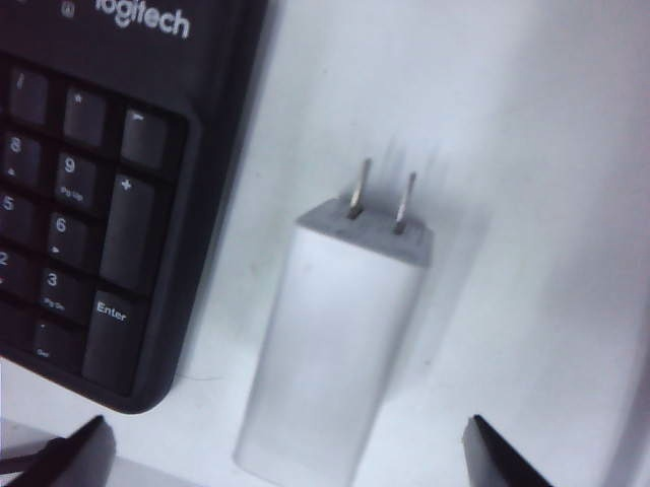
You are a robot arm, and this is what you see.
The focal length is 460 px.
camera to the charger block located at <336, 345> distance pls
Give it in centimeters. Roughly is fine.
Looks like 10 cm.
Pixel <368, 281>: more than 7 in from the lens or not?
no
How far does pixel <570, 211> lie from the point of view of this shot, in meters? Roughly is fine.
About 0.13 m from the camera.
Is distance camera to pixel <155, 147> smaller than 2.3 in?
no
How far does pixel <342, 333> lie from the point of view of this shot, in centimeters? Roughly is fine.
Somewhere near 10 cm.
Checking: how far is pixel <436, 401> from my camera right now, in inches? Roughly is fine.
It's roughly 6 in from the lens.
